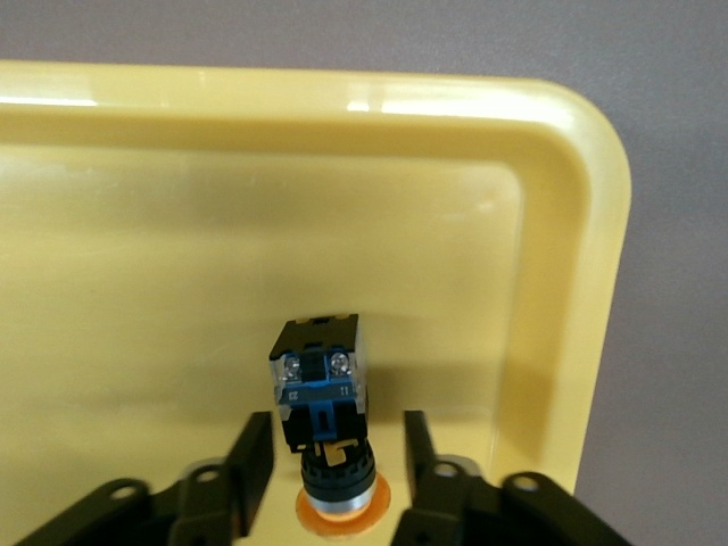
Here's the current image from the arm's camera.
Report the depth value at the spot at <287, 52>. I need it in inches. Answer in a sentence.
The camera sees the spot at <287, 52> at a depth of 5.9 inches.
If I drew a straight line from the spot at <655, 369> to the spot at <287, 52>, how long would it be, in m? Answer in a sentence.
The direct distance between the spot at <655, 369> and the spot at <287, 52> works out to 0.184 meters.
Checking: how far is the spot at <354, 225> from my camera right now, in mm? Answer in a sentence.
The estimated depth of the spot at <354, 225> from the camera is 164 millimeters.
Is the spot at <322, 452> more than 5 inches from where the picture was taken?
yes
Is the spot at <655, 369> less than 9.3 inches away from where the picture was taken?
yes
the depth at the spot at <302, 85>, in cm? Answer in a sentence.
Seen from the camera, the spot at <302, 85> lies at a depth of 13.0 centimeters.
